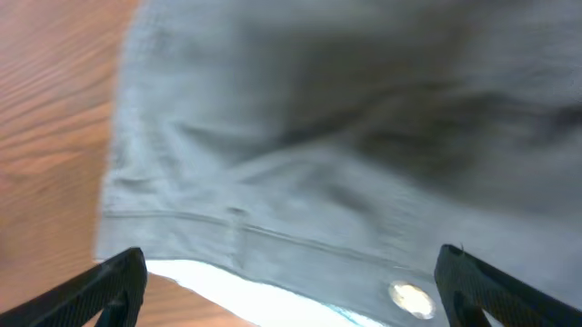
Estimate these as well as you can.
- Which one's further back, the spot at pixel (114, 282) or the spot at pixel (86, 85)?
- the spot at pixel (86, 85)
- The spot at pixel (155, 290) or the spot at pixel (335, 99), which one's closer?
- the spot at pixel (335, 99)
- Need depth of the spot at pixel (267, 20) from the camera.
- about 207 millimeters
